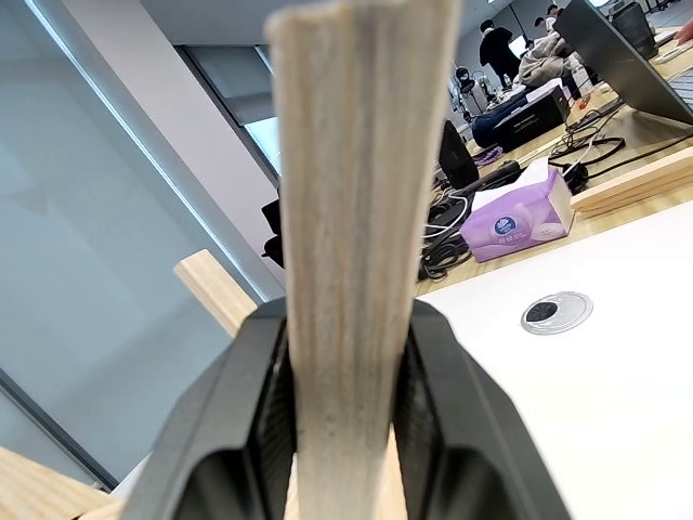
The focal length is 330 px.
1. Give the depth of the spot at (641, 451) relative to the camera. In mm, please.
166 mm
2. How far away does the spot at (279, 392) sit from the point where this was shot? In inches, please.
2.5 in
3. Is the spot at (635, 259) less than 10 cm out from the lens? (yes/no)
no
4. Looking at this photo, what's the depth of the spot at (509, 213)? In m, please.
0.433 m
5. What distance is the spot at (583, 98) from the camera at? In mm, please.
1057 mm
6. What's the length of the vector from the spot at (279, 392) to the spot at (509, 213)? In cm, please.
44.7 cm
